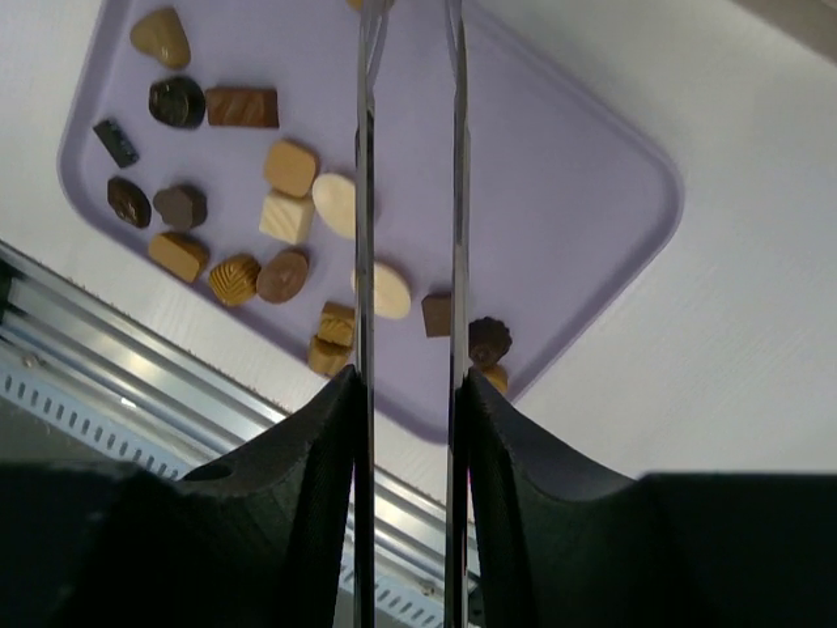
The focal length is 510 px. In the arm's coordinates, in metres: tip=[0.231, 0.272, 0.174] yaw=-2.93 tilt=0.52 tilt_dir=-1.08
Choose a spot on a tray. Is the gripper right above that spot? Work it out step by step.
Tray: pixel (577, 199)
Where the gripper would land: (458, 248)
Offset right in the image ≈ 0.062 m
Offset up in the image ≈ 0.029 m
Image right, in the arm's axes = (cos(yaw), sin(yaw)) = (cos(-2.93), sin(-2.93)) = (-0.978, -0.210)
Image up, in the arm's axes = (-sin(yaw), cos(yaw)) = (0.210, -0.978)
Move = offset right × image right + offset up × image up = 0.062 × (-0.978, -0.210) + 0.029 × (0.210, -0.978) = (-0.055, -0.041) m
New position = tip + move = (0.231, 0.272) + (-0.055, -0.041) = (0.176, 0.231) m
Distance to move = √((-0.055)² + (-0.041)²) = 0.069 m
Lined up (within 0.02 m)? 0.069 ≥ 0.02, so no
